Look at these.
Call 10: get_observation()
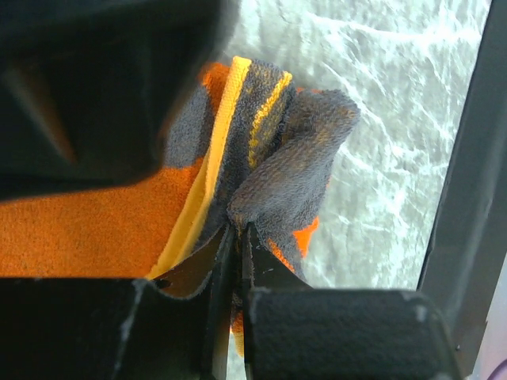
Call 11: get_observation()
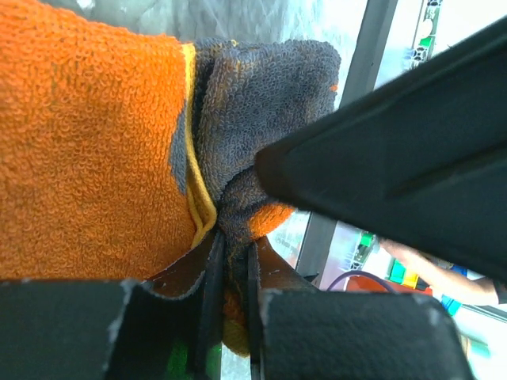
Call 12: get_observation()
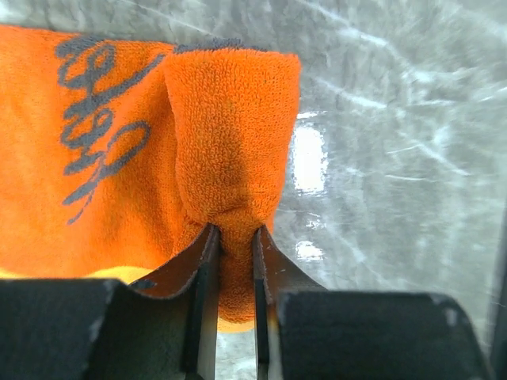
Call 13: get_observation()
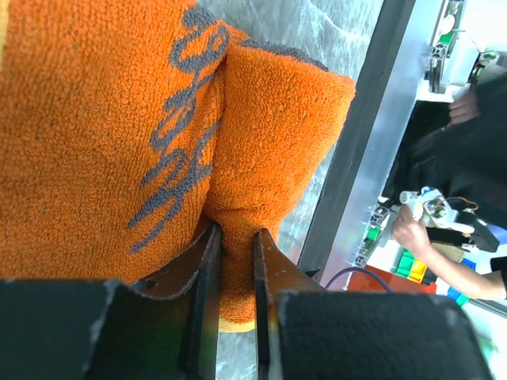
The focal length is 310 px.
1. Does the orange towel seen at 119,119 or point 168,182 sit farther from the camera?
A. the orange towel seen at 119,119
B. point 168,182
B
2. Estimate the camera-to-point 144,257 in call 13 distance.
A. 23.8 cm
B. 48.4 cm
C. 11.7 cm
C
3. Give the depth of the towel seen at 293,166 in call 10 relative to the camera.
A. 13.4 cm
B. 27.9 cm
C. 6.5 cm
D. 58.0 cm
A
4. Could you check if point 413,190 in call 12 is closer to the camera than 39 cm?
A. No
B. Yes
B
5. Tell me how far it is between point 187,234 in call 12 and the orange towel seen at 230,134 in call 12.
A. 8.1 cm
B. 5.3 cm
B
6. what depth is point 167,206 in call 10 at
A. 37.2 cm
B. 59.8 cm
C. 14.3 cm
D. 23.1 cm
C
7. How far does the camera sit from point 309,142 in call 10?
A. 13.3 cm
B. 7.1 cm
A
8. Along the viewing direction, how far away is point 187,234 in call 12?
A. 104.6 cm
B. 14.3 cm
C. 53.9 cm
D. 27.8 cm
B
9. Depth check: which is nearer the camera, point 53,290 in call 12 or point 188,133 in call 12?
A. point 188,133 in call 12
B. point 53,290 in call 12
B
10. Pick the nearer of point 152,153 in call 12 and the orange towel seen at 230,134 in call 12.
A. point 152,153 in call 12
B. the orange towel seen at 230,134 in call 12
B
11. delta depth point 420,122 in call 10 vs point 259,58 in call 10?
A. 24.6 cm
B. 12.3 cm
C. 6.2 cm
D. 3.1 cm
C
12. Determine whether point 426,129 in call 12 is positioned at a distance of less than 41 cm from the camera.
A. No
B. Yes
B
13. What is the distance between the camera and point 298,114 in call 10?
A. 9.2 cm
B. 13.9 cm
B
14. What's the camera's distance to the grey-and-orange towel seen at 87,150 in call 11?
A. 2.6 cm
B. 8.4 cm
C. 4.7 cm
B
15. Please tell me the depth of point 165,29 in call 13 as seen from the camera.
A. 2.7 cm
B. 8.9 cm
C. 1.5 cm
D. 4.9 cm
B
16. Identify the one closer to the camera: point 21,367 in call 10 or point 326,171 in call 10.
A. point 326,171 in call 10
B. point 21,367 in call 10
B
